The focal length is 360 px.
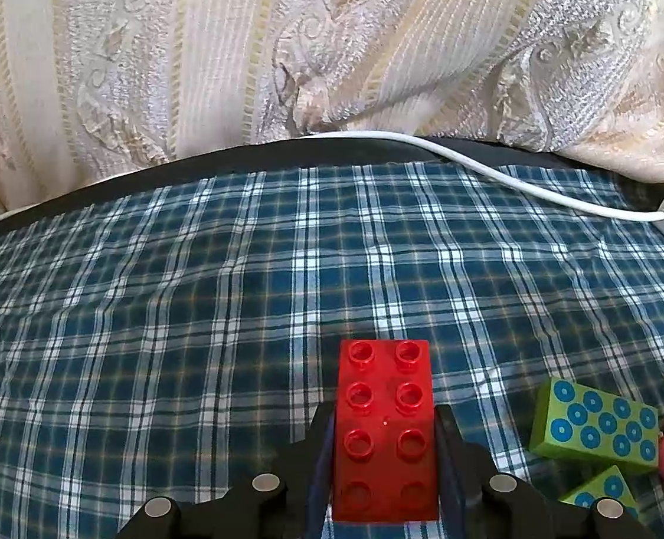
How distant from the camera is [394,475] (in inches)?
3.62

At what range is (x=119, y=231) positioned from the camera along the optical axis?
22.4 cm

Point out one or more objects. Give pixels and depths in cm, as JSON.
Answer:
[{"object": "red studded brick", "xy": [385, 427], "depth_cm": 10.2}, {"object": "blue plaid cloth", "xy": [145, 332], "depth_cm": 16.3}]

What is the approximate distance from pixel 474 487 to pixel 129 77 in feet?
1.020

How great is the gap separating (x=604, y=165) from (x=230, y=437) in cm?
32.8

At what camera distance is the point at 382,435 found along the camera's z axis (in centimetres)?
10.0

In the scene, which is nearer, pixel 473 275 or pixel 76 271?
pixel 473 275

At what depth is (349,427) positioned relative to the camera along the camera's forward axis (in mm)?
103

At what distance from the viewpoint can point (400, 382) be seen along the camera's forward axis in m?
0.111

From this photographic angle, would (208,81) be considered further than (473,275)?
Yes

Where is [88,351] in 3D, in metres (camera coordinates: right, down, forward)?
(-0.129, 0.037, 0.157)

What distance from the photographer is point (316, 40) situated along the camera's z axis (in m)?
0.212

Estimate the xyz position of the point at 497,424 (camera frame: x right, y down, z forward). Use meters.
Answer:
(0.064, 0.060, 0.123)

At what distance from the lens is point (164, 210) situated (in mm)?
234

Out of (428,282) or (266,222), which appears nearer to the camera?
(428,282)

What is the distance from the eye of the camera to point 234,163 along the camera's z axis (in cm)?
26.7

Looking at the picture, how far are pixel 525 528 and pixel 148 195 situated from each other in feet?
0.949

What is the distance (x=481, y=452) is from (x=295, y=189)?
19.7cm
